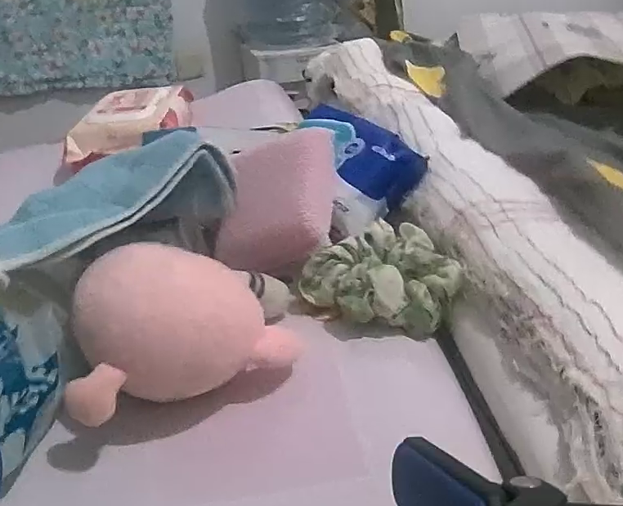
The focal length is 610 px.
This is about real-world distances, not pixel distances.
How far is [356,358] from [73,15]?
174.7cm

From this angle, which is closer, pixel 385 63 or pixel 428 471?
pixel 428 471

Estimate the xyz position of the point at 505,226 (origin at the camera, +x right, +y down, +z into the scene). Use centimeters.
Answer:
(11.7, -1.7, 35.7)

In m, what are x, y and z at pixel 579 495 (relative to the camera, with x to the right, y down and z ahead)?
(0.116, 0.096, 0.225)

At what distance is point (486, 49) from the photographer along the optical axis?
64.1 cm

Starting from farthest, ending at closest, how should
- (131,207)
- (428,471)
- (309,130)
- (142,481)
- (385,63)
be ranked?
(385,63) → (309,130) → (131,207) → (142,481) → (428,471)

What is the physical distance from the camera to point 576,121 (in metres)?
0.541

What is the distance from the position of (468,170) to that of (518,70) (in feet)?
0.705

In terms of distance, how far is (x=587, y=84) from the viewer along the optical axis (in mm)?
553

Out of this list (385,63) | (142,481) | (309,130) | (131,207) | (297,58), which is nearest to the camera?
(142,481)

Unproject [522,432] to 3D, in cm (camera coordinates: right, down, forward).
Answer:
(10.3, 8.2, 27.1)

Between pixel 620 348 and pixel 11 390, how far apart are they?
28.3 cm

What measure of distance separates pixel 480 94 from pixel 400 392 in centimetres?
32.6

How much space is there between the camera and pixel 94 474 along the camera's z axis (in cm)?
26.6

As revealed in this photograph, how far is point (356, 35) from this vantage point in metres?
1.786

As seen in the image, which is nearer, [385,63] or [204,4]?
[385,63]

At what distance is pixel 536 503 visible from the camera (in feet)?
0.276

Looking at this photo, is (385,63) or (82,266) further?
(385,63)

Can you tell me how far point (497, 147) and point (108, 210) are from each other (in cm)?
30.1

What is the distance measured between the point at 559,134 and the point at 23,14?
171.3 centimetres

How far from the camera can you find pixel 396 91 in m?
0.535

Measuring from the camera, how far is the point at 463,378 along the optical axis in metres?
0.333

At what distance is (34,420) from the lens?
0.861ft
